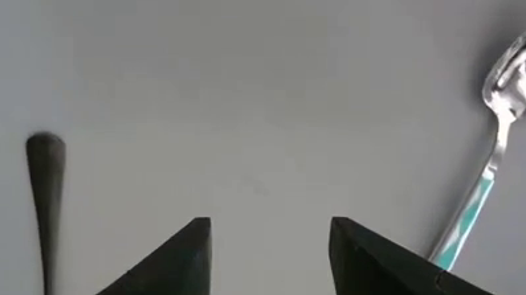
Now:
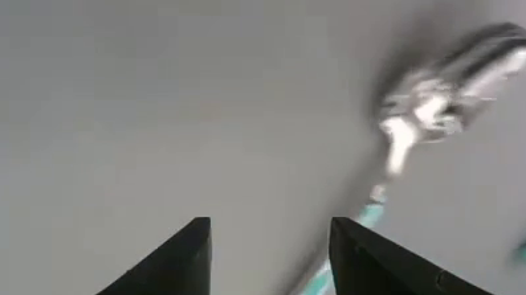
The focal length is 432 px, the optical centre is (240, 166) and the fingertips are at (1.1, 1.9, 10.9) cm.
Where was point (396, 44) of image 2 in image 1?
[488, 30]
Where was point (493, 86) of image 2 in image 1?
out of view
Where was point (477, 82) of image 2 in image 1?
out of view
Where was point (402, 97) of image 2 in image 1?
[499, 74]
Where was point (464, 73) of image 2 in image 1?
out of view
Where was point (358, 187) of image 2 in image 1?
[473, 162]
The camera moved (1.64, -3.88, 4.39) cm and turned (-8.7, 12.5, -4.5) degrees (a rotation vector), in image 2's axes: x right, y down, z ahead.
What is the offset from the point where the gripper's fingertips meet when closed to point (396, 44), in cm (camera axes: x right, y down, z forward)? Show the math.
Same point in image 1: (488, 30)
Lens distortion: small
Corrected for the turn = (488, 30) rotated by (8.7, -12.5, 4.5) degrees = (396, -13)
Disparity in y = -13 - 44 = -57 px
Pixels from centre = -13 - 166 = -179 px
Depth = (focal length * move down - pixels from centre * move ahead) / disparity = (432 * (-3.88) - (-179) * 4.39) / (-57) = (-1676.16 - (-785.81)) / (-57) = -890.35 / (-57) = 15.6 cm
Right of the camera = (x - centre x) * depth / focal length = (396 - 240) * 15.6 / 432 = 5.6 cm
Down from the camera = (y - centre y) * depth / focal length = (44 - 166) * 15.6 / 432 = -4.4 cm
Offset = (right, down, depth) - fingertips = (5.6, -4.4, 15.6) - (1.1, 1.9, 10.9) = (4.5, -6.3, 4.7) cm
Between the fingers? no
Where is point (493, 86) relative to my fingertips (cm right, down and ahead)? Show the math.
Same point in image 1: out of view, so can't triangulate
Depth ~ 16.9 cm
Right of the camera = (x - centre x) * depth / focal length = (493 - 240) * 16.9 / 432 = 9.9 cm
Down from the camera = (y - centre y) * depth / focal length = (86 - 166) * 16.9 / 432 = -3.1 cm
Offset = (right, down, depth) - fingertips = (9.9, -3.1, 16.9) - (1.1, 1.9, 10.9) = (8.8, -5.0, 6.0) cm
Between the fingers? no
